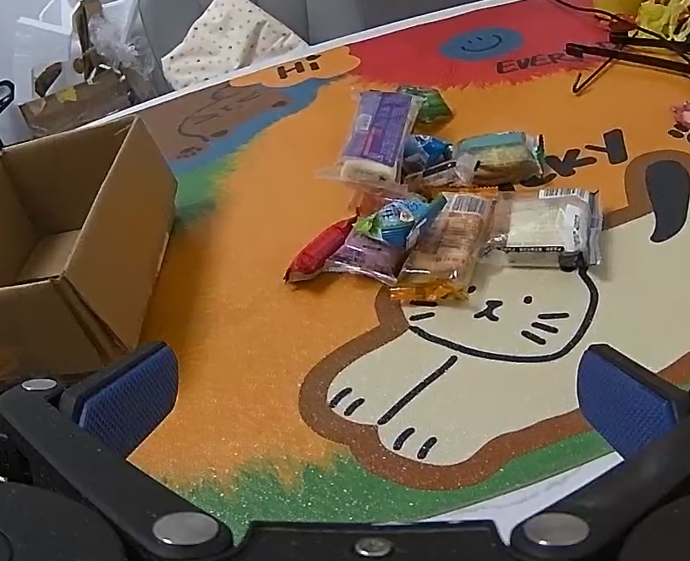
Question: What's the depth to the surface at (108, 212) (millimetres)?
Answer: 415mm

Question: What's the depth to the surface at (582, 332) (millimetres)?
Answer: 357mm

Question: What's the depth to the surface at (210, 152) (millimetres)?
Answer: 636mm

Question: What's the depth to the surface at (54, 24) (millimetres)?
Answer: 1870mm

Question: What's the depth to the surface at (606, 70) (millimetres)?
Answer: 568mm

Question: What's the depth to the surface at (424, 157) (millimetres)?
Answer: 484mm

